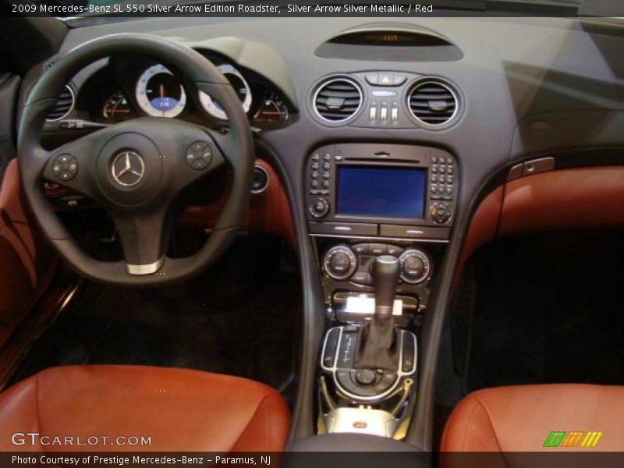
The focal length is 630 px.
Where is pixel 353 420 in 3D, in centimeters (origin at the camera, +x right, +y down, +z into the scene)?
(8, 35, 117)

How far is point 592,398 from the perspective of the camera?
1.10m

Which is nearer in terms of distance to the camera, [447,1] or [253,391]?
[253,391]

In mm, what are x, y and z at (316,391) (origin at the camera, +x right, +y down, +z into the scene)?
(9, 319, 1272)

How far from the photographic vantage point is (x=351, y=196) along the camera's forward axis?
4.63 ft

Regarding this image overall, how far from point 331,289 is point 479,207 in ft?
1.26

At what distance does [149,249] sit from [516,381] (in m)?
1.16

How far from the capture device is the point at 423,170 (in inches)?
54.6

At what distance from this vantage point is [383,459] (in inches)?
37.6

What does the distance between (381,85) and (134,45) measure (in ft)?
1.77

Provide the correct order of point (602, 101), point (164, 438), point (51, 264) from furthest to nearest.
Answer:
1. point (51, 264)
2. point (602, 101)
3. point (164, 438)

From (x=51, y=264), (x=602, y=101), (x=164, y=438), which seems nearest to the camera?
(x=164, y=438)

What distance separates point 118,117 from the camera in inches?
56.9

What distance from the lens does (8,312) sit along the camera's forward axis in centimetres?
153

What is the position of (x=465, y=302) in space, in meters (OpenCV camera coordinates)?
(0.48, 0.21, 1.96)

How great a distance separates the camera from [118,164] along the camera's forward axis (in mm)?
1125

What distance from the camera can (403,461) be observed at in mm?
969

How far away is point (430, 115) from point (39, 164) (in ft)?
2.64

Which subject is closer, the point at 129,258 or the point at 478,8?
the point at 129,258

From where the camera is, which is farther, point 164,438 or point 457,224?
point 457,224

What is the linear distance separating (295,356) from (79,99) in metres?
0.92

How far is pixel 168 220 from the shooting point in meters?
1.16

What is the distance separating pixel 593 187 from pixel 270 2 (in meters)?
0.89
